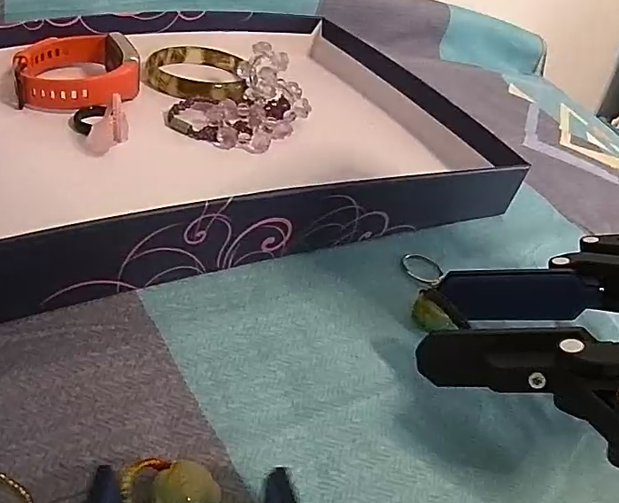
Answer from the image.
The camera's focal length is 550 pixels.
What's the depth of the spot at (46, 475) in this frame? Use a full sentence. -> The spot at (46, 475) has a depth from the camera of 11 cm.
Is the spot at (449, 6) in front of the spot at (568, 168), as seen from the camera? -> no
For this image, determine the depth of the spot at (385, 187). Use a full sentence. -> By my estimate, the spot at (385, 187) is 20 cm from the camera.
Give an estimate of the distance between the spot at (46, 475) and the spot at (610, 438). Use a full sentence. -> The straight-line distance between the spot at (46, 475) and the spot at (610, 438) is 14 cm.
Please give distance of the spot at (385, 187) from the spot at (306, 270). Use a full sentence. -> Between the spot at (385, 187) and the spot at (306, 270), the distance is 4 cm.
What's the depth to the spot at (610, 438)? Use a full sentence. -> By my estimate, the spot at (610, 438) is 12 cm from the camera.
